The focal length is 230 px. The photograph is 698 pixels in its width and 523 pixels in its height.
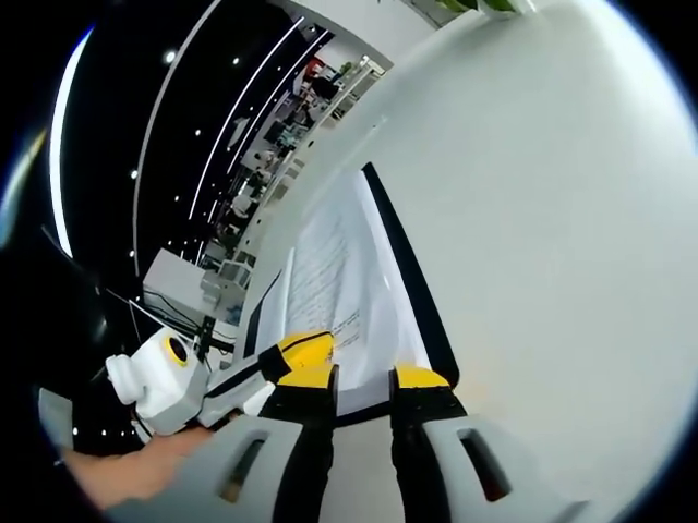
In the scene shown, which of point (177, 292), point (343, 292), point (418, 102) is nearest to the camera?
point (343, 292)

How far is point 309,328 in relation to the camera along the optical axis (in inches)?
9.25

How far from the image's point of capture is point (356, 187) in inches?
12.22

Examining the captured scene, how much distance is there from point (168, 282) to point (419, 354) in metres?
4.81

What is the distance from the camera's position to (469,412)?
8.7 cm

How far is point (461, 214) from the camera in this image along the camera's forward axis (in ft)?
0.48

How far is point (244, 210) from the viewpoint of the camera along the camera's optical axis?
14.154 feet

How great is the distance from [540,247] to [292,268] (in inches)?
13.20

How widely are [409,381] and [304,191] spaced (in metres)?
0.66

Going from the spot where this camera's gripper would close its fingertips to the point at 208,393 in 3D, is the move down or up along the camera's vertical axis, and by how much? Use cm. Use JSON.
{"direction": "down", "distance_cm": 4.4}

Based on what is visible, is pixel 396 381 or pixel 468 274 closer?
pixel 396 381

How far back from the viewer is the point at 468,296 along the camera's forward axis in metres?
0.12

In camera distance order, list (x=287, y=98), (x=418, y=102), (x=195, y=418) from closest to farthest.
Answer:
(x=195, y=418) → (x=418, y=102) → (x=287, y=98)

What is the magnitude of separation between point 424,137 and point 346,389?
267 mm

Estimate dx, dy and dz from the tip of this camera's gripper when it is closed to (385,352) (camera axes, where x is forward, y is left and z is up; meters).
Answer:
(0.011, -0.013, 0.008)

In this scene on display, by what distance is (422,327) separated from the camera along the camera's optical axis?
130 millimetres

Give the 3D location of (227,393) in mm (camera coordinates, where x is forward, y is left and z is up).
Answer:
(139, 103, -100)

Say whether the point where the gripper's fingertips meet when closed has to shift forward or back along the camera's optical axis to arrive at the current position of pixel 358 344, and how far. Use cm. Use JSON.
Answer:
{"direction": "forward", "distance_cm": 3.5}

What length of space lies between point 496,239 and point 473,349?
64 mm

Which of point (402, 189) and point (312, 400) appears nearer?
point (312, 400)

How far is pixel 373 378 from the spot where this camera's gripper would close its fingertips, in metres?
0.01

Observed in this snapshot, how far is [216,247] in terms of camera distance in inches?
177.77

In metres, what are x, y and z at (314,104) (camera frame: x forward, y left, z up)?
(3.735, 0.880, 3.275)

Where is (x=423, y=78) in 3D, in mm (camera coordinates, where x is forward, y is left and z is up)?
(330, -129, 372)

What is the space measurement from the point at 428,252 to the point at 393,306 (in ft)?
0.15

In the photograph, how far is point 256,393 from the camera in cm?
13.2
